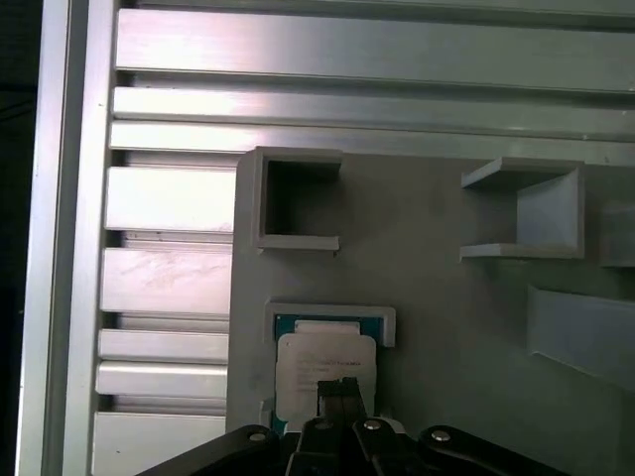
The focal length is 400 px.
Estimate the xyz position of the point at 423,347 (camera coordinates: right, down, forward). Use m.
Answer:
(0.051, 0.050, 0.185)

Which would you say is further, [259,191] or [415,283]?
[415,283]

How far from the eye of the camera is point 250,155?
0.607 feet

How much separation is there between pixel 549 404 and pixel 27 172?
4.123 feet

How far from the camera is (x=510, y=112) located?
7.78 inches

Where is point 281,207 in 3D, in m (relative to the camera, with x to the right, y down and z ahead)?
(-0.016, -0.016, 0.185)

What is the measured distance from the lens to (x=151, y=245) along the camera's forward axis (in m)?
0.194

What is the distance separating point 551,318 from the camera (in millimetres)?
172

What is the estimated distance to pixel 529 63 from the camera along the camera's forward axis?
19.8 centimetres

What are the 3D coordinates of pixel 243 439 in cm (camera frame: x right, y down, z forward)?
(-1.9, 5.2, 10.2)

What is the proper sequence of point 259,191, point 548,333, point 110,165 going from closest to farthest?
point 259,191 → point 548,333 → point 110,165

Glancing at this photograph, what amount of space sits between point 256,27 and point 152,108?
0.066 m

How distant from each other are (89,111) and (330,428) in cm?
18.5

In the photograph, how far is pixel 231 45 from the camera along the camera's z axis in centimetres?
19.5

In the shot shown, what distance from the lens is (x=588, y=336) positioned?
14.9 centimetres

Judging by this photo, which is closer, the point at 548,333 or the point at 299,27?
the point at 548,333

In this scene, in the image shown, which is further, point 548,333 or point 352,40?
point 352,40

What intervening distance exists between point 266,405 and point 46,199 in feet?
0.477

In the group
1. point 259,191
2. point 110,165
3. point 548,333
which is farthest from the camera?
point 110,165

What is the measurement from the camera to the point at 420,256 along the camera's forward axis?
0.187m

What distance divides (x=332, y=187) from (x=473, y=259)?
0.246ft

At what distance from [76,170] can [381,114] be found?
0.505 ft

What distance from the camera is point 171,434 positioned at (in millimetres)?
189
